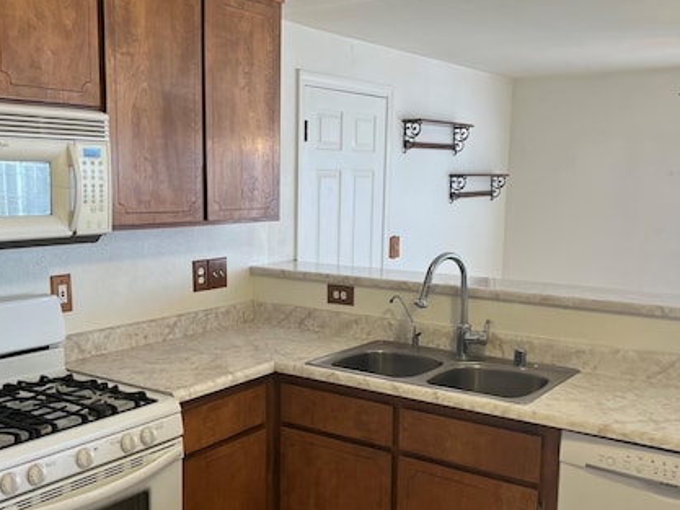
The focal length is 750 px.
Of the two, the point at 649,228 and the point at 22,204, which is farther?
the point at 649,228

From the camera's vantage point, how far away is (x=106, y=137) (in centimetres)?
220

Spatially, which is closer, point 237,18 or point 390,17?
point 237,18

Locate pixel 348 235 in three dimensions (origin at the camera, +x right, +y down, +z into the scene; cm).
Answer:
(4, -10, 391)

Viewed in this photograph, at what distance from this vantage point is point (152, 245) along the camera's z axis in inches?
111

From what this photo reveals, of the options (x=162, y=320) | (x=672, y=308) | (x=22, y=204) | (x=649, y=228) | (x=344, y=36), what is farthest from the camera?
(x=649, y=228)

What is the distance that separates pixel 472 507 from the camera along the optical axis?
7.32ft

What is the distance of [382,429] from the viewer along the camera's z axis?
2384mm

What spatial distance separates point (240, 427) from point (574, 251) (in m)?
3.60

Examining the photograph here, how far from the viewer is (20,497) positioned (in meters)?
1.67

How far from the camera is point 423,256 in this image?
15.2 ft

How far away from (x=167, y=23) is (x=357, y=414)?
4.64 ft

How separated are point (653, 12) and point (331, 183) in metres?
1.58

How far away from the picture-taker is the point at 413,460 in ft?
7.64

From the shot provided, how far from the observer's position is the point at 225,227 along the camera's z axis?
3145 millimetres

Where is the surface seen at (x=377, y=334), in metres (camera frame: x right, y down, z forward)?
(0.15, 0.32, 2.95)

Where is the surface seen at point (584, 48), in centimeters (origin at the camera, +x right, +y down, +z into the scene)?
(130, -110, 414)

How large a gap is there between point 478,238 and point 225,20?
3053 mm

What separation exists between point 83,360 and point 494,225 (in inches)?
144

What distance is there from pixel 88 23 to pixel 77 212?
57 cm

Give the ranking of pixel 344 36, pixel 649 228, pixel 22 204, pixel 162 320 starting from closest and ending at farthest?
1. pixel 22 204
2. pixel 162 320
3. pixel 344 36
4. pixel 649 228

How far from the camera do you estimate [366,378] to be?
7.86 feet

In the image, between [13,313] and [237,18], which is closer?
[13,313]
